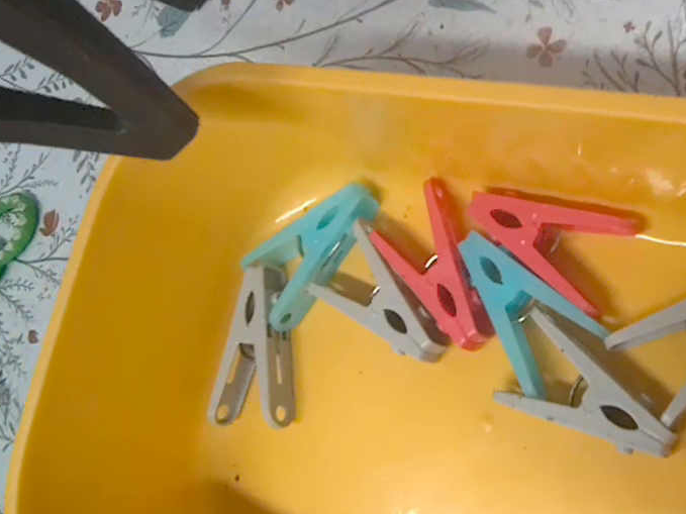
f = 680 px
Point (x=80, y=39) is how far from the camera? 17 centimetres
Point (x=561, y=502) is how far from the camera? 20 centimetres
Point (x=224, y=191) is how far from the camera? 27 centimetres
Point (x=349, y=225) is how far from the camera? 25 centimetres
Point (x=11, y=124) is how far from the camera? 18 centimetres
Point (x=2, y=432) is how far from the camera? 36 centimetres
